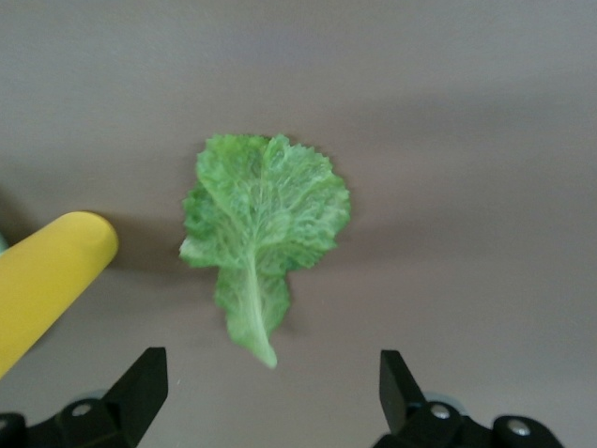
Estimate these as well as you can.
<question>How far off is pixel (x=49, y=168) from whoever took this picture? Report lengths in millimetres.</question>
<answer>259 millimetres</answer>
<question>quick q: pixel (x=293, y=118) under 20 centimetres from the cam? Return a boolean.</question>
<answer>false</answer>
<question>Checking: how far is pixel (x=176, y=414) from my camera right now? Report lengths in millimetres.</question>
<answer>349 millimetres</answer>
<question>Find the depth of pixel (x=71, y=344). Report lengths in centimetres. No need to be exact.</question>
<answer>32 centimetres</answer>
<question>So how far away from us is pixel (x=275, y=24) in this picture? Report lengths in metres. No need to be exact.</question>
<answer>0.23 metres</answer>
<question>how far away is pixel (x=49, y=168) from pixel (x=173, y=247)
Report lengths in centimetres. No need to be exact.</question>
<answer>10 centimetres</answer>
